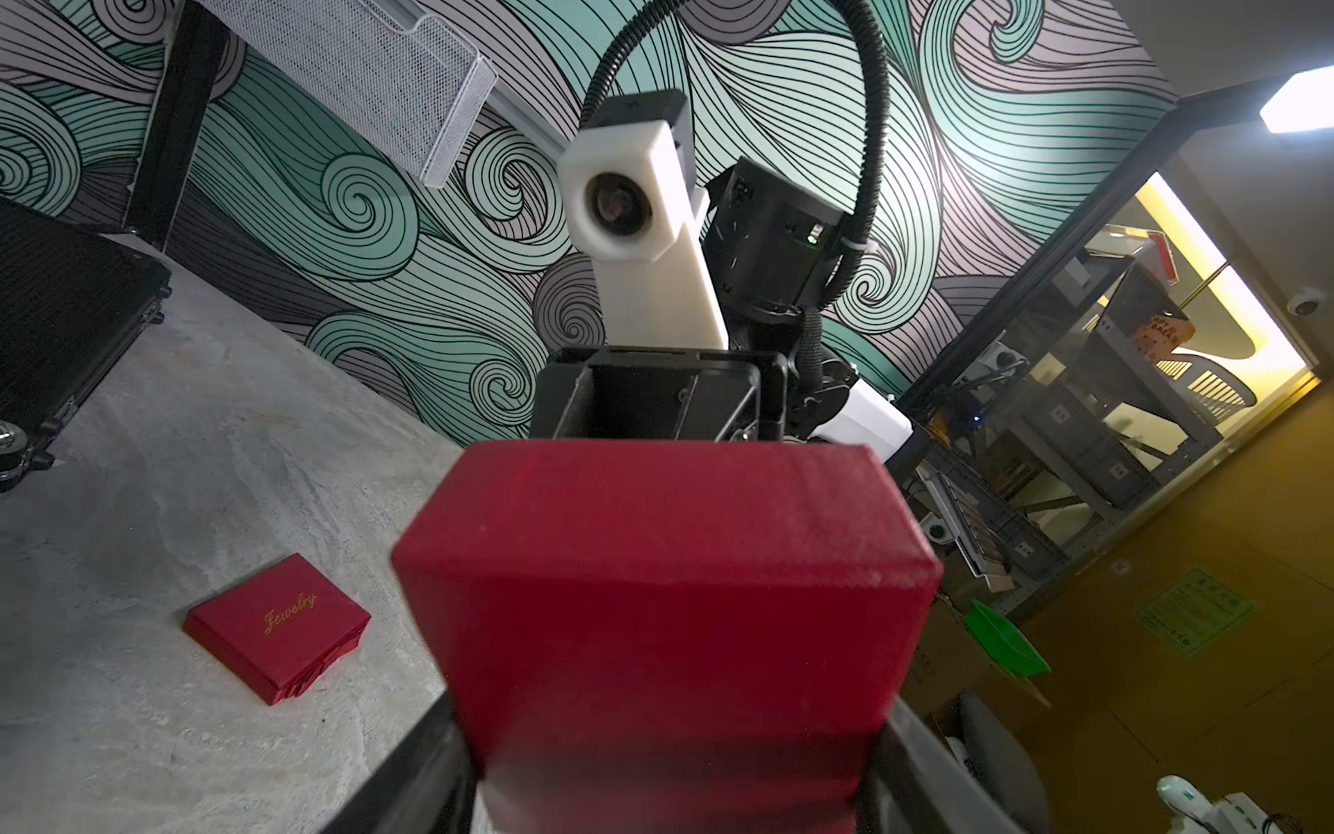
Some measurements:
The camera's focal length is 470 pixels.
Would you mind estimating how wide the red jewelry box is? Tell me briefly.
I'd put it at 92 mm.
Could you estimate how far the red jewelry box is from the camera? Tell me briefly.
Around 366 mm.
